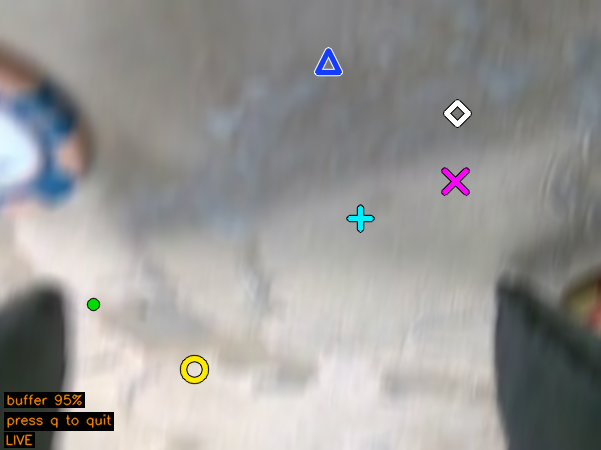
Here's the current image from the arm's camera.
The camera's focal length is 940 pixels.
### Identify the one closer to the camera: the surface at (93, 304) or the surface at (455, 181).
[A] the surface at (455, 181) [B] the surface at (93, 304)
[A] the surface at (455, 181)

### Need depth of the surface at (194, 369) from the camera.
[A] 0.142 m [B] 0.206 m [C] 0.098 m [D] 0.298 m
[B] 0.206 m

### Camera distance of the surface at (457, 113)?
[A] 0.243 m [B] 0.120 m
[B] 0.120 m

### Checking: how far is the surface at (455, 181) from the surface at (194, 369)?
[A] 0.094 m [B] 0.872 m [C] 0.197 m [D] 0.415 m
[A] 0.094 m

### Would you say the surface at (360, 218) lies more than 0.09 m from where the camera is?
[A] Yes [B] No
[A] Yes

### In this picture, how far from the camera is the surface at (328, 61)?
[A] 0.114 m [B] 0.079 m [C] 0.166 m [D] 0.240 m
[A] 0.114 m

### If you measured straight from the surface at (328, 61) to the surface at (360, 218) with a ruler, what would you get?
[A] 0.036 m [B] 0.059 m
[A] 0.036 m

